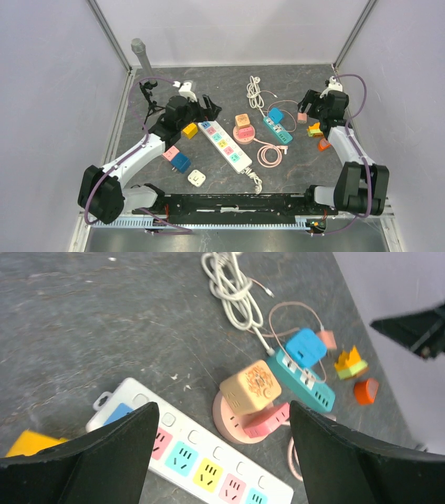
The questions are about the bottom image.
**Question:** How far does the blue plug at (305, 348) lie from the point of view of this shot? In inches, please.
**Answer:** 16.0 in.

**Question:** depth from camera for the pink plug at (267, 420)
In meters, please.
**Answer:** 0.294 m.

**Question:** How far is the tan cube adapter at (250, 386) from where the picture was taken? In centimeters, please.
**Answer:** 29.3 cm.

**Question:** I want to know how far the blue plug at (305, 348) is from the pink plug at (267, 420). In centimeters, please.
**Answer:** 18.0 cm.

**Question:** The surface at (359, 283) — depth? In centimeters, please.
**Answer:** 68.2 cm.

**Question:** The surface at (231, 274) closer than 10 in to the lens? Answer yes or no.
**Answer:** No.

